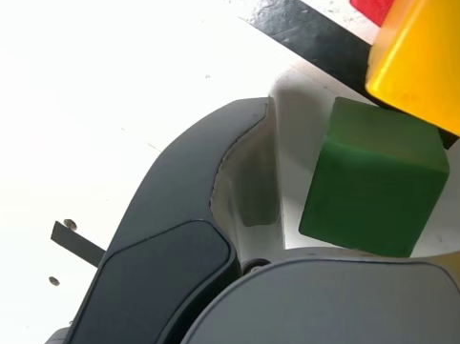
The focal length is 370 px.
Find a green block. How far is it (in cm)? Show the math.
Pixel: (381, 173)
Edge pixels: (317, 164), (437, 198)
Span in the image = sqrt((437 - 317)**2 + (198 - 164)**2) = 125 px
Actual span ~ 3.7 cm
Depth = focal length * actual span / span in the image = 370 * 3.7 / 125 = 11.0 cm
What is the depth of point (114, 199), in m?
0.209
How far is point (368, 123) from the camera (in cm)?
12.9
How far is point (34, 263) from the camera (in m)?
0.257
